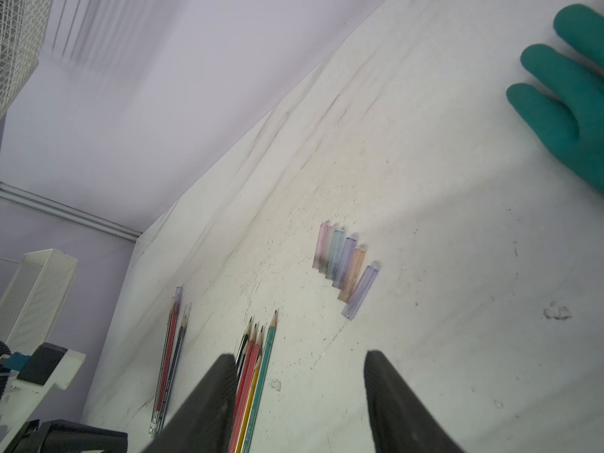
Input: How far ahead of the fingertips, along the gripper's axis, is the green glove? In millimetres, please. Format: JSON
Output: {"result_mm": 95}
Input: How far do I shift left or right to line up with the green glove? In millimetres, please. Format: JSON Use signs: + is right.
Output: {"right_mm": 165}
